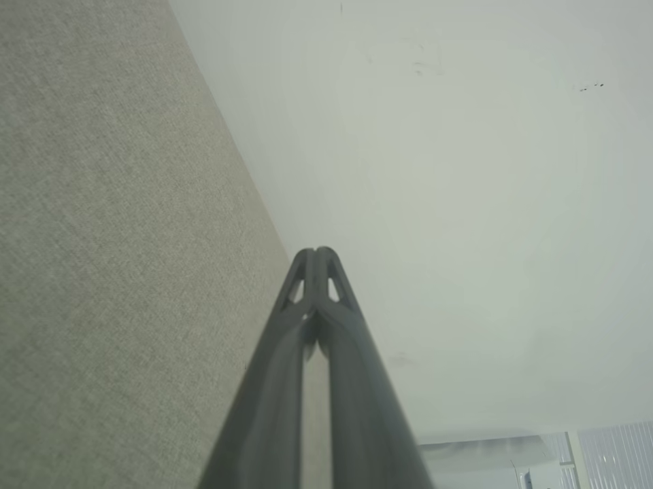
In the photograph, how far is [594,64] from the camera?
19.00 inches

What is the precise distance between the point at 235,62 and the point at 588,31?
0.53 metres

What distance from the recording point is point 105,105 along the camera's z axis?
197 mm

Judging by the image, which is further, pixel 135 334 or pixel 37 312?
pixel 135 334

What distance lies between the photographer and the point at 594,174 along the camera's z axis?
22.97 inches

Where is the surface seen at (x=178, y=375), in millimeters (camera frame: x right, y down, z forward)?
(-92, 81, 211)

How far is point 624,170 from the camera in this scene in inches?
22.56

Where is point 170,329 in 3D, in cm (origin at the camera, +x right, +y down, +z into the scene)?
(-9.7, 5.3, 21.2)

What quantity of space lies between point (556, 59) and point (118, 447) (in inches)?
26.46

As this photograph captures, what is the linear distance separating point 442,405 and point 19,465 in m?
1.08

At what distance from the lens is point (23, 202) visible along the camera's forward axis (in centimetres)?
14.3

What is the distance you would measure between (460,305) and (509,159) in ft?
1.18

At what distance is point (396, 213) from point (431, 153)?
13.1 cm

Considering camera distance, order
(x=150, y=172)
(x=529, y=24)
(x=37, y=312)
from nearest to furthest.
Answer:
(x=37, y=312) → (x=150, y=172) → (x=529, y=24)

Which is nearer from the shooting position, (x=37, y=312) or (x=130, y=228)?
(x=37, y=312)

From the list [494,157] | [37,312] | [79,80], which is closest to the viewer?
[37,312]

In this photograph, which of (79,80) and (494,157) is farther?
(494,157)

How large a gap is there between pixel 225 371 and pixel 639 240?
0.79 meters

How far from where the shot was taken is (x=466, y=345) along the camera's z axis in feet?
2.85

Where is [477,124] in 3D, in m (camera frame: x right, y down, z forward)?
(0.253, -0.202, 0.547)

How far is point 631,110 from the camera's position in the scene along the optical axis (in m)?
0.52

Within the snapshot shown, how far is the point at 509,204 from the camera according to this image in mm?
628

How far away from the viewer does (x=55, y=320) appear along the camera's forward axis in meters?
0.15
